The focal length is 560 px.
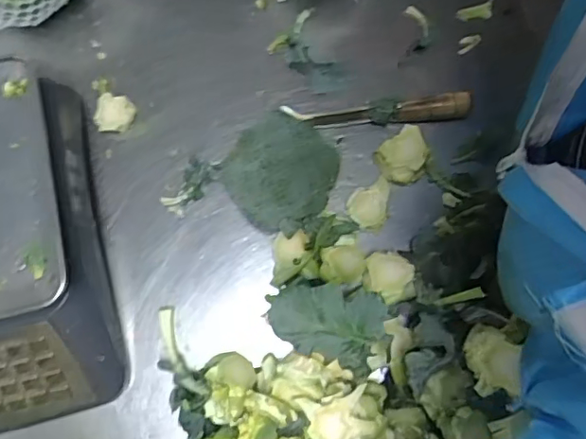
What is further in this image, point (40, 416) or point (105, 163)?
point (105, 163)

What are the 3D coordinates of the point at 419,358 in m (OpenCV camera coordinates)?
(0.109, 0.119, 0.479)

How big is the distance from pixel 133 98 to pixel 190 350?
0.948ft

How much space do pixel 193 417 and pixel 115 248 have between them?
7.61 inches

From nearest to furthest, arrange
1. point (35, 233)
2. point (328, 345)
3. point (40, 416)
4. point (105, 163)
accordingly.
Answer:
point (328, 345) → point (35, 233) → point (40, 416) → point (105, 163)

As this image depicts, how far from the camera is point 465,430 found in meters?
0.467

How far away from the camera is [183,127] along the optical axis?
2.049ft

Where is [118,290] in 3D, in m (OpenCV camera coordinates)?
(-0.183, 0.075, 0.587)

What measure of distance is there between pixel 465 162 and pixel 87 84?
0.427 metres

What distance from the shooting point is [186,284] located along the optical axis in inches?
23.31

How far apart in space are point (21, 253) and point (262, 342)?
25.3 cm

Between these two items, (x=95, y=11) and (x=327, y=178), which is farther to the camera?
(x=95, y=11)

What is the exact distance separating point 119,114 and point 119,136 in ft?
0.095

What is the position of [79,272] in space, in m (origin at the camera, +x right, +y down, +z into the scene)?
(-0.201, 0.049, 0.522)

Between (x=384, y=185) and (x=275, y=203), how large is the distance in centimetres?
12.7

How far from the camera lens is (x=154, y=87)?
2.077 feet

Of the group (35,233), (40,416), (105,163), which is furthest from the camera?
(105,163)

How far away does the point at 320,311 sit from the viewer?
43.9cm

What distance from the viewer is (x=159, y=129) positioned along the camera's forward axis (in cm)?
62.6

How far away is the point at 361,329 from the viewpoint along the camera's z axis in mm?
452

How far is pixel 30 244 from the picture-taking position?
19.33 inches

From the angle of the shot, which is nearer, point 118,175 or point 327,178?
point 327,178

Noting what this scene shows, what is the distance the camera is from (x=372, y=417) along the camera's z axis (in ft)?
1.551
